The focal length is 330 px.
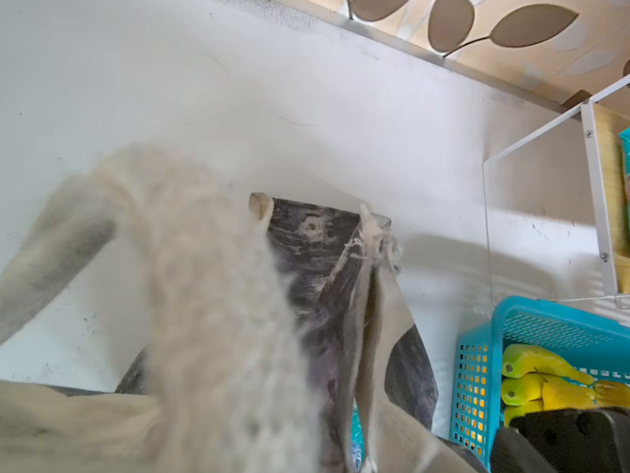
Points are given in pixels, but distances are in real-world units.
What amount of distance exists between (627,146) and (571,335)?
213 mm

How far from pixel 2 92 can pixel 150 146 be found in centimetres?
11.5

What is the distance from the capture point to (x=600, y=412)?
106mm

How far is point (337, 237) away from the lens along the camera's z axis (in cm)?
37.3

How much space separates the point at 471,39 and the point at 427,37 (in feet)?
0.223

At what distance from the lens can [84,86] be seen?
1.206ft

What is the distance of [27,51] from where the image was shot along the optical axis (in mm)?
363

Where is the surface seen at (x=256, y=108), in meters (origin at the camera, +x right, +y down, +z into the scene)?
(-0.061, -0.136, 0.407)

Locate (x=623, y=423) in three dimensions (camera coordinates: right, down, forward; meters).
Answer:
(0.116, 0.065, 0.102)

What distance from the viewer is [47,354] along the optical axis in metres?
0.309

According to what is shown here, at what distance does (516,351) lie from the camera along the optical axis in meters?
0.355

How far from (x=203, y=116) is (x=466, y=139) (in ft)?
1.179

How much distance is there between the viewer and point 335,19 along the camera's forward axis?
480 mm

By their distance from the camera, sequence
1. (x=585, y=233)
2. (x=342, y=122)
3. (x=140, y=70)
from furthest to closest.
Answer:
(x=585, y=233) → (x=342, y=122) → (x=140, y=70)

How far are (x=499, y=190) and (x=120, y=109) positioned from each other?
0.484m

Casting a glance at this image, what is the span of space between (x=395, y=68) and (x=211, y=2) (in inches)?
9.33

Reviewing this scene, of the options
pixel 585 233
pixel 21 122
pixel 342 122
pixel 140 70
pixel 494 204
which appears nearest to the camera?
pixel 21 122

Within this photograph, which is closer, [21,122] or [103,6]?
[21,122]

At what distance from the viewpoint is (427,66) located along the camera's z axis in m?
0.492

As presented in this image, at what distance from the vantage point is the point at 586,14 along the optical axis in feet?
1.389

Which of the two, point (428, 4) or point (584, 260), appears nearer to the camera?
point (428, 4)

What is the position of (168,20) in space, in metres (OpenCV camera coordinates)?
(-0.151, -0.216, 0.406)

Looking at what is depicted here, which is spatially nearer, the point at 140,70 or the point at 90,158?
the point at 90,158
